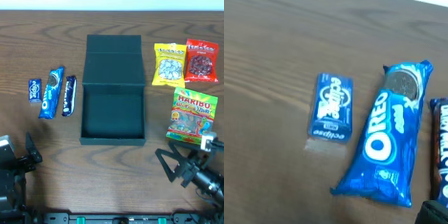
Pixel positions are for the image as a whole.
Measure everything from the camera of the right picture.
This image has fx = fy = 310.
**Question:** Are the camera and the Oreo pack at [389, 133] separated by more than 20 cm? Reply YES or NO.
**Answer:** YES.

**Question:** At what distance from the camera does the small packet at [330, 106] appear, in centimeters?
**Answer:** Approximately 30.8 cm.

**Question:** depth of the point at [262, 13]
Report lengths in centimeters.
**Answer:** Approximately 45.6 cm.

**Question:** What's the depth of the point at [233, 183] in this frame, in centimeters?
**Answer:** Approximately 24.9 cm.

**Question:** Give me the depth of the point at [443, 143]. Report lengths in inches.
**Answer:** Approximately 12.0 in.

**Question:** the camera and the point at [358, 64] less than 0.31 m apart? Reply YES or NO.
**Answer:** NO.

